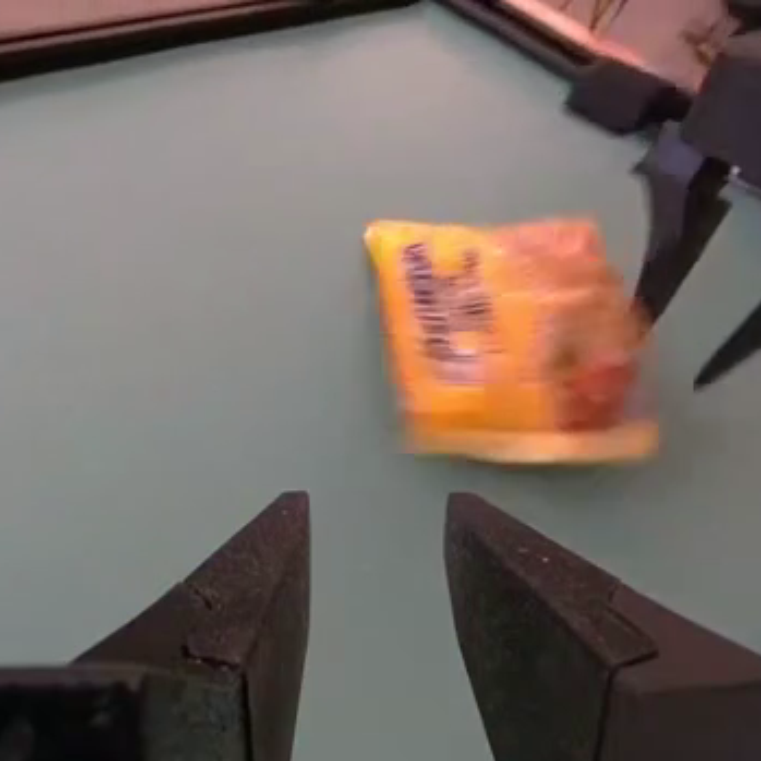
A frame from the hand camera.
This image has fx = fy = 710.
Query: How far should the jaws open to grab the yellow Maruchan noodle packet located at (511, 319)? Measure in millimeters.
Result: 109
